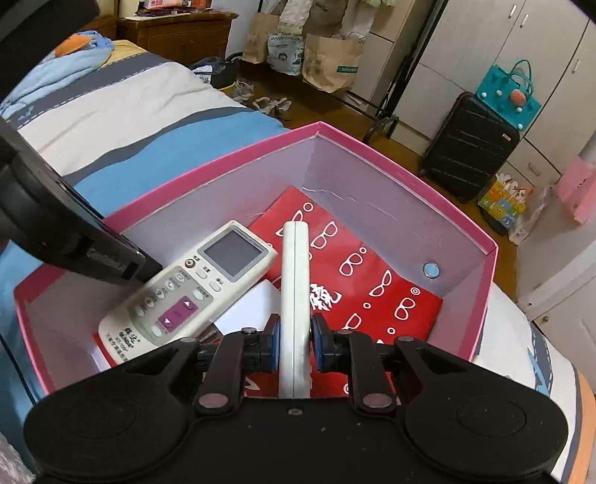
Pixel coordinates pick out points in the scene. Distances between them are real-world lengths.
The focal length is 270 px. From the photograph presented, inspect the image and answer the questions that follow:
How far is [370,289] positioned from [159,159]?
0.311 m

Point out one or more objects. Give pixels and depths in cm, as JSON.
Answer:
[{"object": "slim white remote", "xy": [295, 276], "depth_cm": 14.8}, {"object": "white card", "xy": [250, 309], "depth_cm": 20.7}]

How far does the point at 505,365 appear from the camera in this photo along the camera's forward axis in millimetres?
263

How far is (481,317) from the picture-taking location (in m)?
0.157

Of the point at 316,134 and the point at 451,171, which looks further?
the point at 451,171

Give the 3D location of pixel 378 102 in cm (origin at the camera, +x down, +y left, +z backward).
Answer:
(-96.1, -51.2, -144.2)

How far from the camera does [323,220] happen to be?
0.290 metres

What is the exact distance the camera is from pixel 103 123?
0.341 m

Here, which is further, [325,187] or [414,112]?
[414,112]

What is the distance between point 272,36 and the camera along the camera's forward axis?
1110 mm

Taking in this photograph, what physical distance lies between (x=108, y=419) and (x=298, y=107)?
1.608 metres

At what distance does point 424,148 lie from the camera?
1.398m

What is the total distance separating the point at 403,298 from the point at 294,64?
1439 millimetres

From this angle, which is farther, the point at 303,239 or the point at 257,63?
the point at 257,63

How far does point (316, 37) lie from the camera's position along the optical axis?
102.7cm

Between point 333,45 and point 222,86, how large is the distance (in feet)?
2.045

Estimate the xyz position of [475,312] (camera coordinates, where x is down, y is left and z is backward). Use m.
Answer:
(0.039, -0.134, -0.172)

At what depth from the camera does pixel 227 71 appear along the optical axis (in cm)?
84.1
